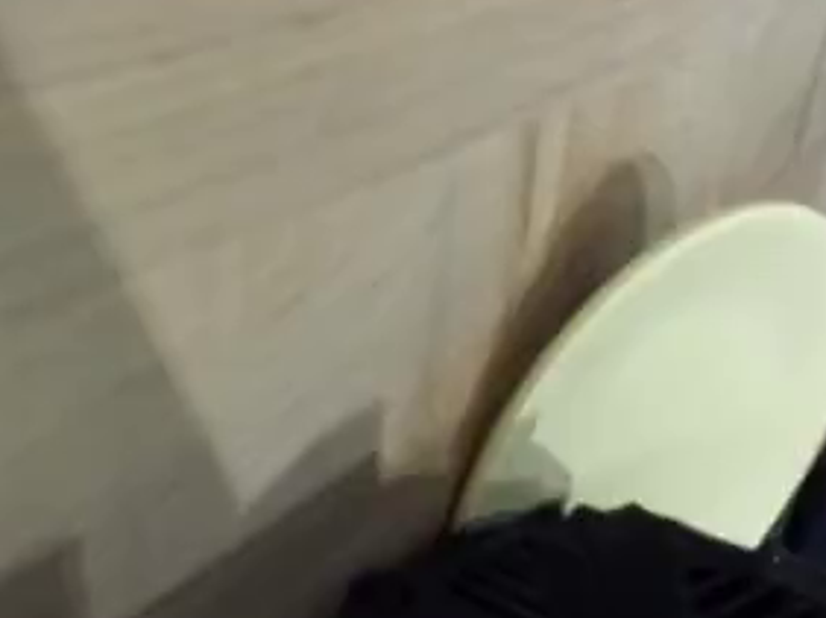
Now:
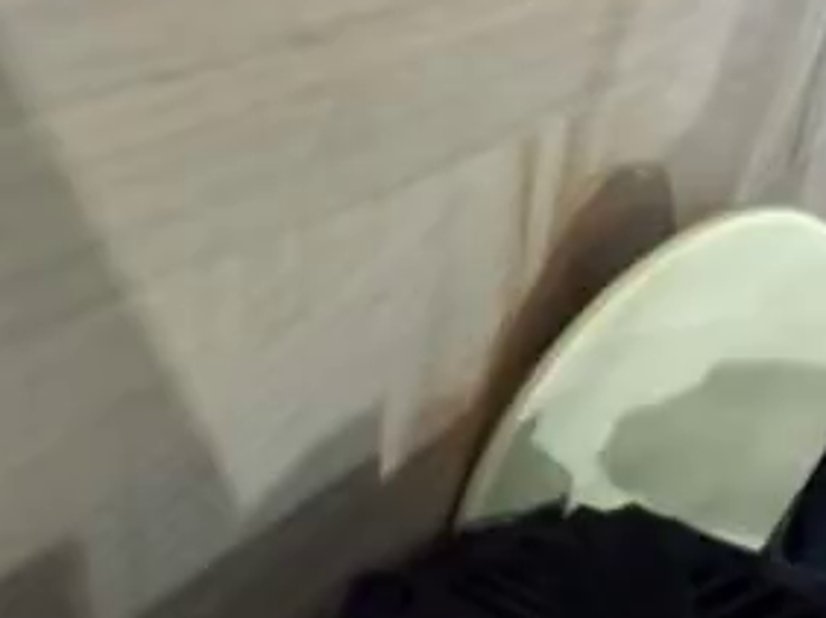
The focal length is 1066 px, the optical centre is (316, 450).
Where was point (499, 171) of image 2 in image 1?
[500, 158]
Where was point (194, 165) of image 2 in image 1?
[191, 148]
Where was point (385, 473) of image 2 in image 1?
[384, 469]
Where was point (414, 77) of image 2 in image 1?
[414, 61]
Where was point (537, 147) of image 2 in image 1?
[539, 134]
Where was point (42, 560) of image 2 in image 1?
[38, 555]
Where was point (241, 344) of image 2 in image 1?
[239, 331]
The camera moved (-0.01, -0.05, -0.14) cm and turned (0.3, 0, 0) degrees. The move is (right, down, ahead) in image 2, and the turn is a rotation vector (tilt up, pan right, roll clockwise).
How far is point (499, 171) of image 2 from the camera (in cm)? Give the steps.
Match in image 1: (500, 158)
Lens distortion: small
Without the rotation = (500, 158) rotated by (-0.3, 0, 0) degrees = (500, 164)
Parallax in y = 164 - 171 = -7 px, too small to triangulate
Depth by eye ≈ 15.4 cm
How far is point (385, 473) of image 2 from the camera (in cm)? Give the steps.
Match in image 1: (384, 469)
Lens distortion: small
Without the rotation = (384, 469) rotated by (-0.3, 0, 0) degrees = (384, 475)
Parallax in y = 475 - 473 = 2 px, too small to triangulate
Depth by eye ≈ 15.9 cm
